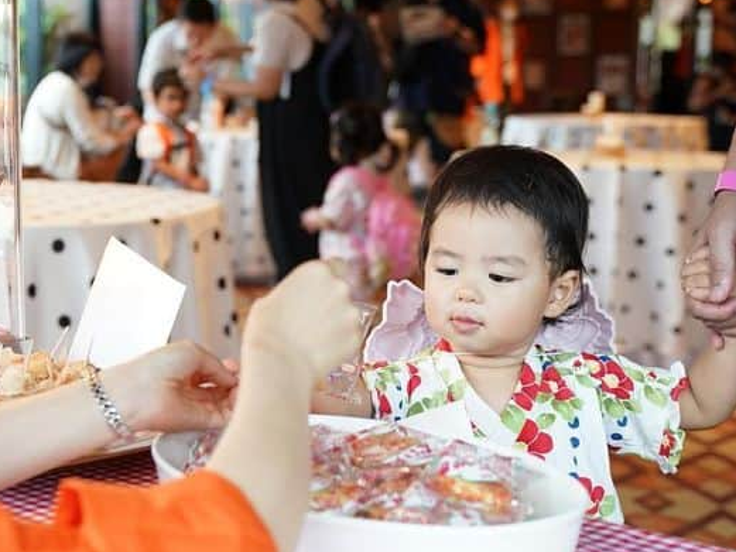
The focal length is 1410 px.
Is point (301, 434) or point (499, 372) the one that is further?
point (499, 372)

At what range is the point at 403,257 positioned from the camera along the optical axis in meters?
7.11

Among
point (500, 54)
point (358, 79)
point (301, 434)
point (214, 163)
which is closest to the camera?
point (301, 434)

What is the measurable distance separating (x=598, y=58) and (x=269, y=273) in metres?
15.5

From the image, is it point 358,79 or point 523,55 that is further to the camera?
point 523,55

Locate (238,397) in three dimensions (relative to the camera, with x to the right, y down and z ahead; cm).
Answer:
(-11, 10, 114)

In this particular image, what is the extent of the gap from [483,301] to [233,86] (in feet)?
19.6

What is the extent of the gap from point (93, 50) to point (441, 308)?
5.96 metres

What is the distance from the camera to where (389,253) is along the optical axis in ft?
23.2

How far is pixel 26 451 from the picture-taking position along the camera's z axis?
141 centimetres

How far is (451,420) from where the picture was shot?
1.86m

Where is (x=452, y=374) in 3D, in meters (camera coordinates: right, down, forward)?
(0.12, 0.14, 1.97)

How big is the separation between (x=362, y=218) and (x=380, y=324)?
4.79 m

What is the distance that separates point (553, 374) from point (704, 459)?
3.31 metres

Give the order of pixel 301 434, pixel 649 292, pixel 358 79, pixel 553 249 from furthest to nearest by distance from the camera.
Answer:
1. pixel 358 79
2. pixel 649 292
3. pixel 553 249
4. pixel 301 434

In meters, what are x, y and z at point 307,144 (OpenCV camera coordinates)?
(-0.34, -0.72, 7.82)

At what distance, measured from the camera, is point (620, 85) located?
2356 cm

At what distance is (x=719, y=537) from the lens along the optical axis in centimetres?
420

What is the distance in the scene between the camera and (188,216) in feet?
14.5

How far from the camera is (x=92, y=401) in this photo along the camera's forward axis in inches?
57.1

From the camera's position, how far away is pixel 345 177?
706 centimetres

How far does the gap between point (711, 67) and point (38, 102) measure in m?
14.6

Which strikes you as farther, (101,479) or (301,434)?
(101,479)
